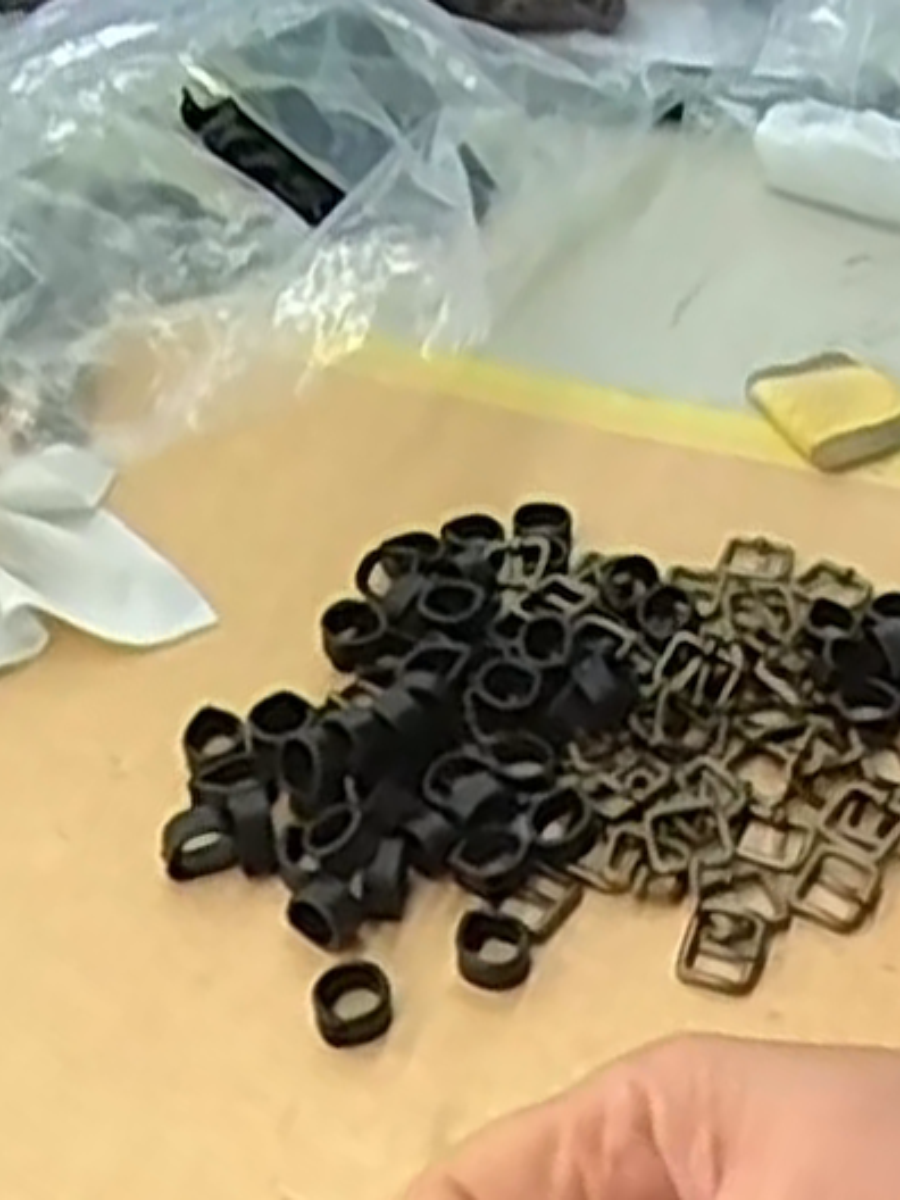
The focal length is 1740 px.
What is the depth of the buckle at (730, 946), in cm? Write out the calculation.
Opposite edges: (682, 937), (767, 959)
True size ≈ 2.1 cm
Size in the image = √((767 − 682)² + (959 − 937)²) = 88 px
Depth = focal length × true size / size in the image = 1740 × 2.1 / 88 = 41.5 cm
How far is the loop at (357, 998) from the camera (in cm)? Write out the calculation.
Opposite edges: (352, 960), (352, 1048)
True size ≈ 2.1 cm
Size in the image = 1048 − 960 = 88 px
Depth = focal length × true size / size in the image = 1740 × 2.1 / 88 = 41.5 cm
